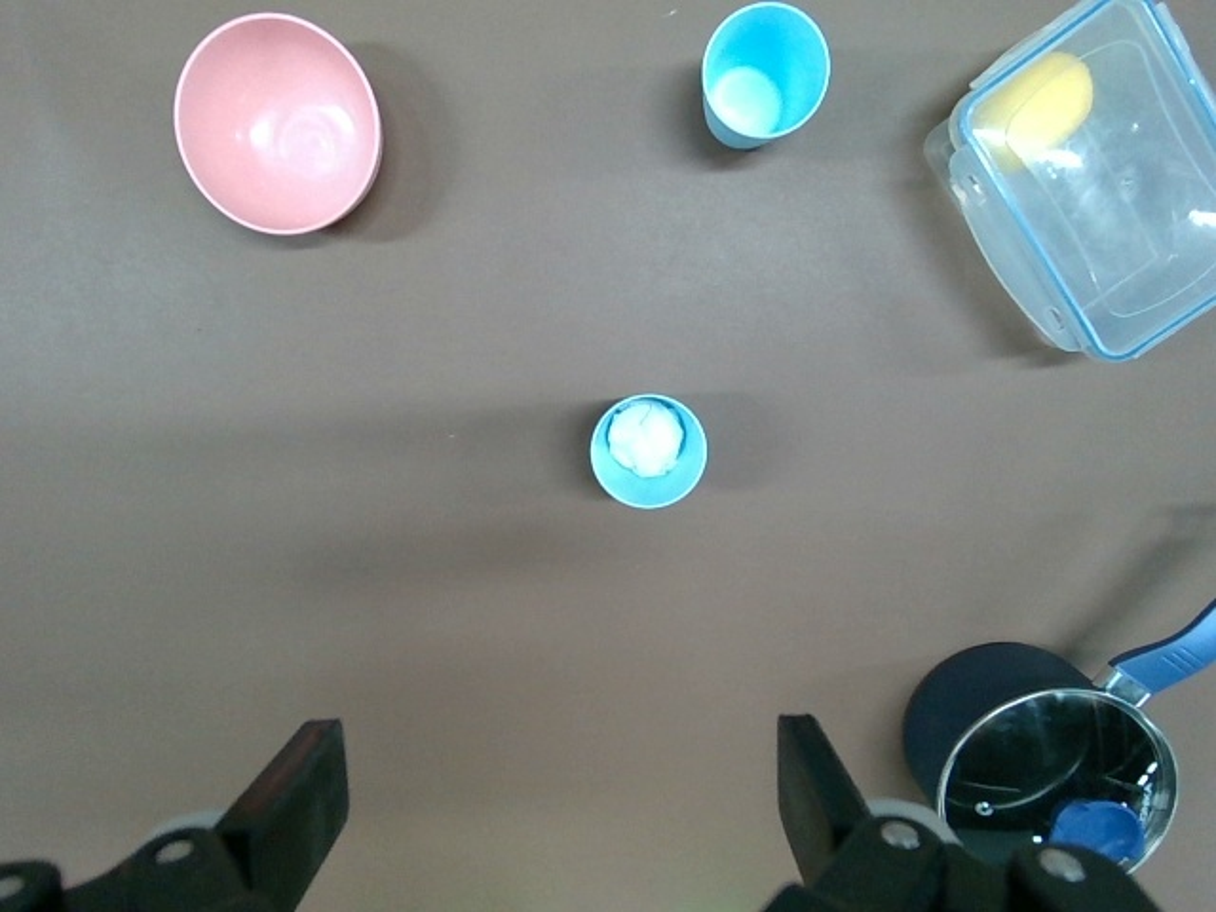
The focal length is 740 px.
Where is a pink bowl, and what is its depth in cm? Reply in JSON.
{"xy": [276, 114], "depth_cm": 51.1}
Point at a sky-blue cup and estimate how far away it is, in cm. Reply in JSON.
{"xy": [766, 67], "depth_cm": 49.8}
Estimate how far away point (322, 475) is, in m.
0.572
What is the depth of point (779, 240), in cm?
53.2
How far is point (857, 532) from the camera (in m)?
0.575
